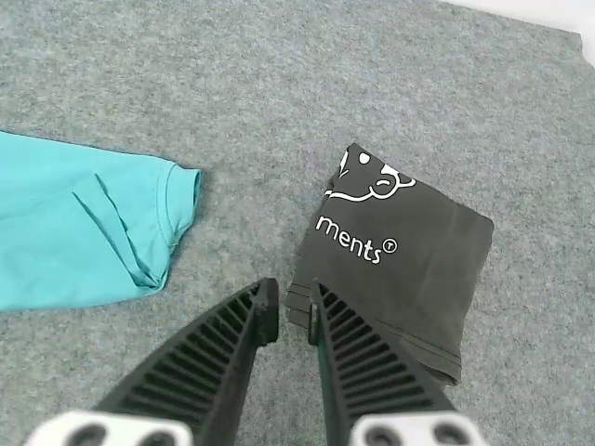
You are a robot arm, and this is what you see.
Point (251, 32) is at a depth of 421mm.
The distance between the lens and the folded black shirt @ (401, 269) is 355mm.
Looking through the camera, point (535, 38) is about 524mm away.
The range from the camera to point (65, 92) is 352mm.
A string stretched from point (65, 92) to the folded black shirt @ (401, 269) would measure 319mm.
